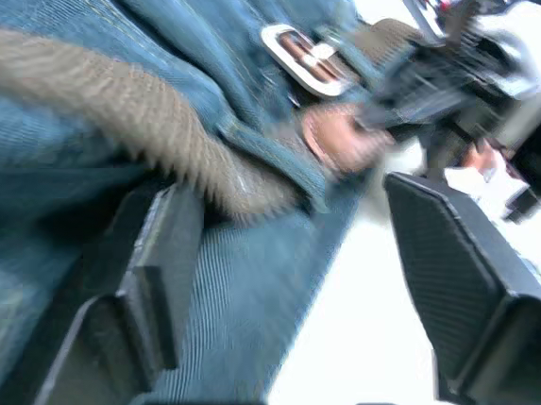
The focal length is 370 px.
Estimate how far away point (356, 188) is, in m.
0.200
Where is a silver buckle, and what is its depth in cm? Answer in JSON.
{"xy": [305, 59], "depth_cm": 19.3}
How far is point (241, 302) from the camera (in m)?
0.114
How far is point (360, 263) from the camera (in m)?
0.190
